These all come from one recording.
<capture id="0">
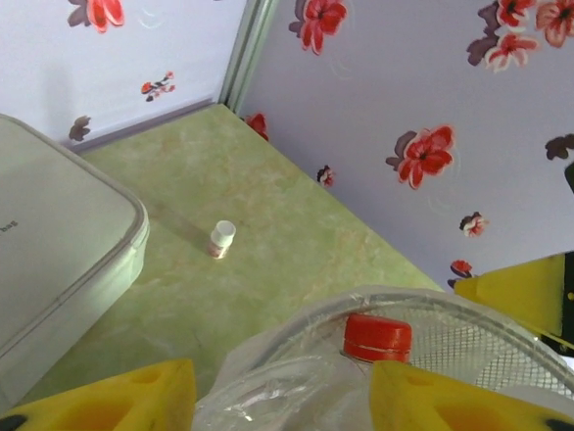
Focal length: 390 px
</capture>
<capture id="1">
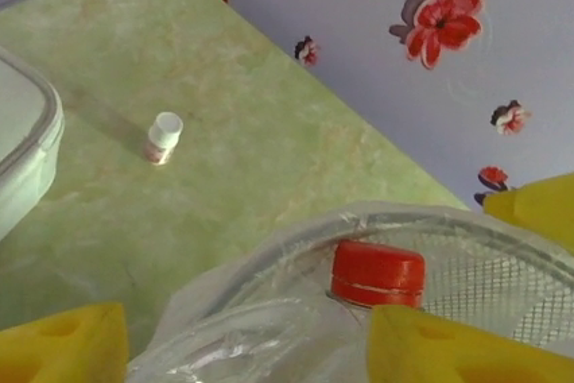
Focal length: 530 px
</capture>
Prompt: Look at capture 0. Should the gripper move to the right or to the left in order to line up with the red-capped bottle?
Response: right

